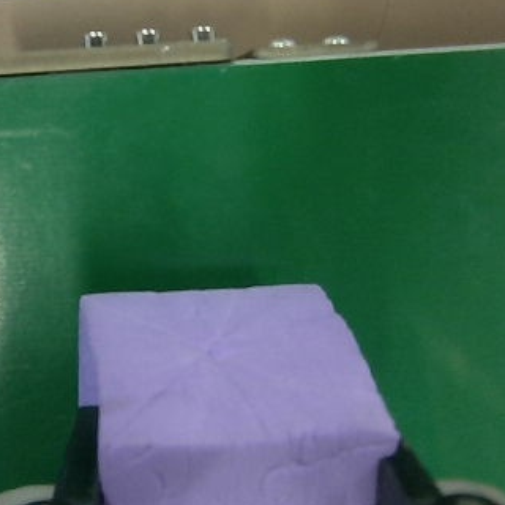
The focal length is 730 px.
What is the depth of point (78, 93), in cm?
18.9
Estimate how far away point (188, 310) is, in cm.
17.4
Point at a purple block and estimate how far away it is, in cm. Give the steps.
Location: (250, 431)
Edge pixels: (101, 423), (393, 423)
Span in pixels = 393 - 101 = 292 px
Actual span ~ 5.5 cm
Distance from the camera = focal length * actual span / span in pixels = 730 * 5.5 / 292 = 13.8 cm
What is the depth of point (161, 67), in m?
0.190
